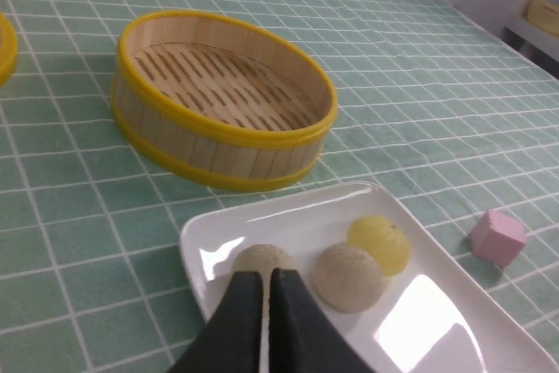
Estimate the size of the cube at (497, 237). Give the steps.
True size ≈ 4.6 cm
Edge pixels: (487, 260), (507, 216)
Apparent size = sqrt((507 - 487)^2 + (260 - 216)^2) = 48 px
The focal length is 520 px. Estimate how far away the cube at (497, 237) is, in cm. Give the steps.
Distance from the camera = focal length * true size / apparent size = 520 * 4.6 / 48 = 49.8 cm
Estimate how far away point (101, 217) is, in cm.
39.9
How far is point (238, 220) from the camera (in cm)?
42.4
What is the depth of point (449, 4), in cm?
118.7
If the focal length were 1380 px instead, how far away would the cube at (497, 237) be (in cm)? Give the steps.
Distance from the camera = focal length * true size / apparent size = 1380 * 4.6 / 48 = 132.2 cm
